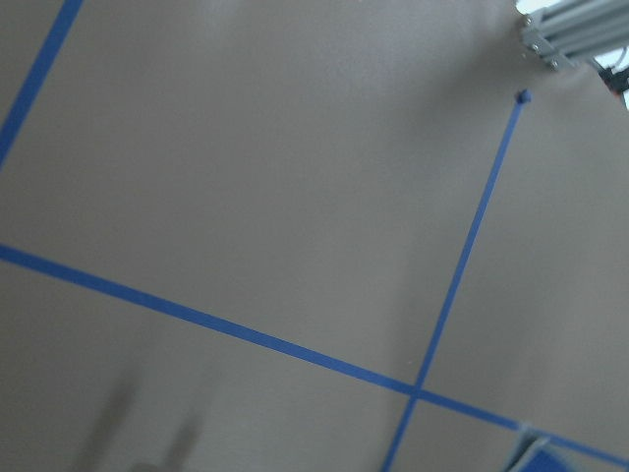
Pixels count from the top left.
[INFO] the surface at 301,83 compared to the surface at 521,271, nearer: the surface at 301,83
[INFO] the surface at 244,192 / the surface at 614,84 distance: 37.6 cm
[INFO] the surface at 614,84 depth: 44.3 cm
[INFO] viewer distance to the surface at 315,109: 36.8 cm
